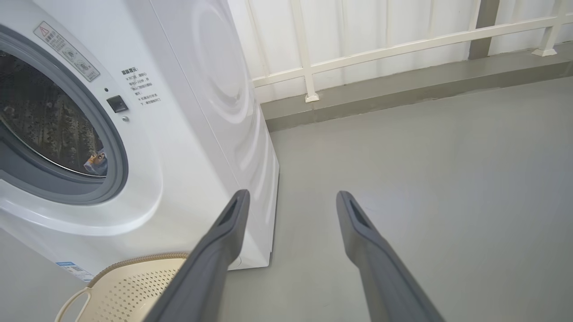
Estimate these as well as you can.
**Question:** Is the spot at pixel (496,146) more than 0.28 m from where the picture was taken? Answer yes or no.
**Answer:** Yes

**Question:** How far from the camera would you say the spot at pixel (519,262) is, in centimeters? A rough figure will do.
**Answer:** Around 39 cm

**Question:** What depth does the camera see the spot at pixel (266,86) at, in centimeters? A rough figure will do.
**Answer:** Around 112 cm

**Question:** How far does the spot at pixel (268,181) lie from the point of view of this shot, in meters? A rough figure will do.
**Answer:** Around 0.65 m

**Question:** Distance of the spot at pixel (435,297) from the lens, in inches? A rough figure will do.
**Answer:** Around 15 in

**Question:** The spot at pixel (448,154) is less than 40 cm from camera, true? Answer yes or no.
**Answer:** No

